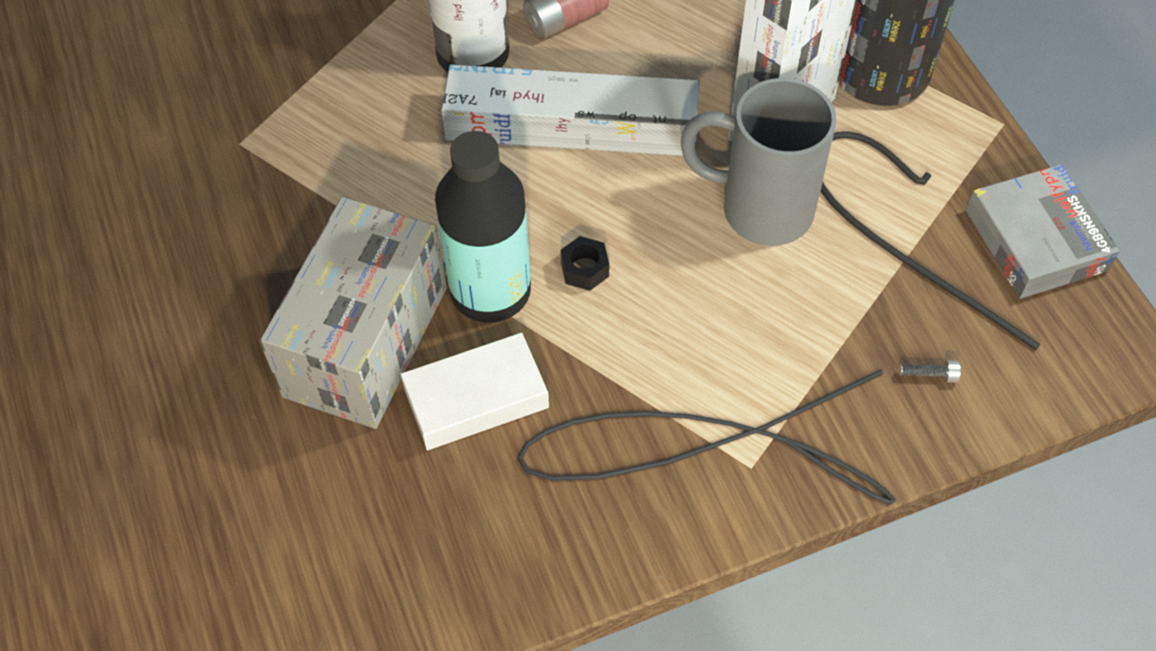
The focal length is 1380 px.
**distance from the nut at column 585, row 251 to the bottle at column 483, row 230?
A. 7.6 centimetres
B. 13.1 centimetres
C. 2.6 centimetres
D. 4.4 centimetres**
B. 13.1 centimetres

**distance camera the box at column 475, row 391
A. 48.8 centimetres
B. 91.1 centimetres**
B. 91.1 centimetres

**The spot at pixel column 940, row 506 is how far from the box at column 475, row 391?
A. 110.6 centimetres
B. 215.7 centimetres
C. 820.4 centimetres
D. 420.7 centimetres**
A. 110.6 centimetres

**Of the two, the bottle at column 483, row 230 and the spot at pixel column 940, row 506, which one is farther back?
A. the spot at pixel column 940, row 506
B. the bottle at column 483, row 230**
A. the spot at pixel column 940, row 506

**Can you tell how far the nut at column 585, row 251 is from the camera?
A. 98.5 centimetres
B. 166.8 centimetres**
A. 98.5 centimetres

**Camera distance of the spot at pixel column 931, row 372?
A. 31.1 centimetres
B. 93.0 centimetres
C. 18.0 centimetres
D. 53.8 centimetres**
B. 93.0 centimetres

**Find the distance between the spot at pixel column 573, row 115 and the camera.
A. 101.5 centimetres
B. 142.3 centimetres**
A. 101.5 centimetres

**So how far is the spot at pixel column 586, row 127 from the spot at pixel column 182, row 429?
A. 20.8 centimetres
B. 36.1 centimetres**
B. 36.1 centimetres

